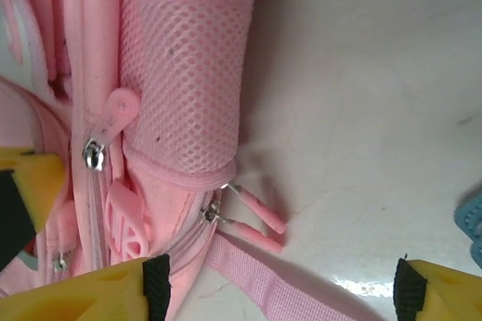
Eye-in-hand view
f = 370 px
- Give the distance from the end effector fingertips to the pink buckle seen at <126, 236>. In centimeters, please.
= 10.3
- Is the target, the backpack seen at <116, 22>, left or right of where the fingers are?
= left
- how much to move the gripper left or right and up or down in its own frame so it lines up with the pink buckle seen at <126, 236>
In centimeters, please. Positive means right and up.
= -7.1, -4.1
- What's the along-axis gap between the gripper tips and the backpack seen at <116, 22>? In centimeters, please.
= 7.6
